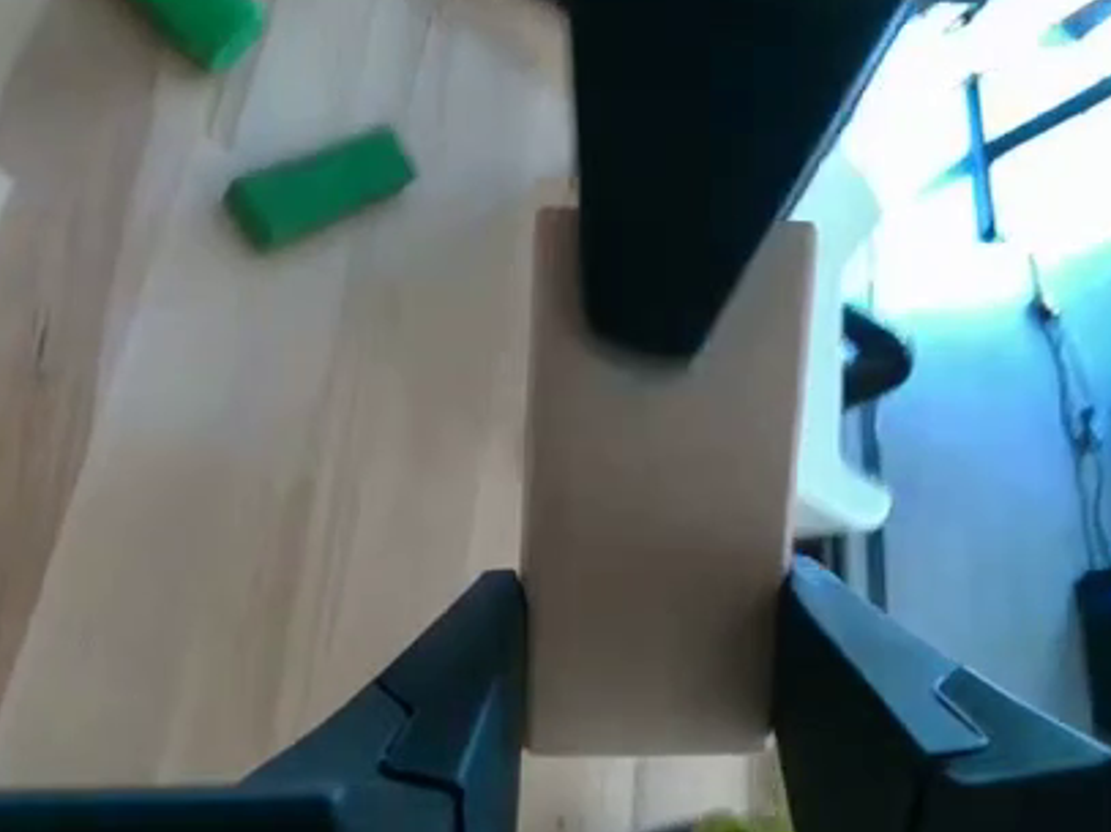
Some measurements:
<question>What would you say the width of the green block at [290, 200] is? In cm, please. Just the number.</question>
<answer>2.6</answer>
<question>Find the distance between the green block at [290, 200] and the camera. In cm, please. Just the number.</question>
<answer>31.6</answer>
